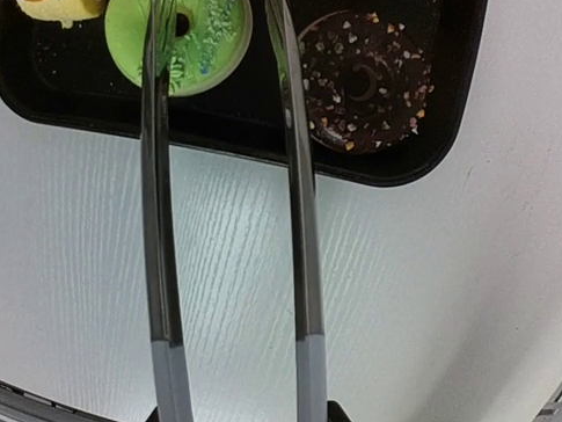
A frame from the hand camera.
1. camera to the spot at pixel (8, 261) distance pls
~218 millimeters
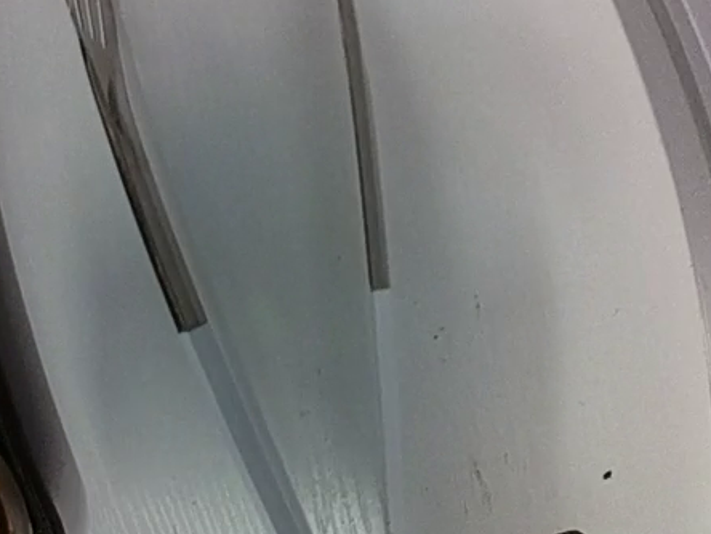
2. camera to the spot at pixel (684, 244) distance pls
~169 millimeters
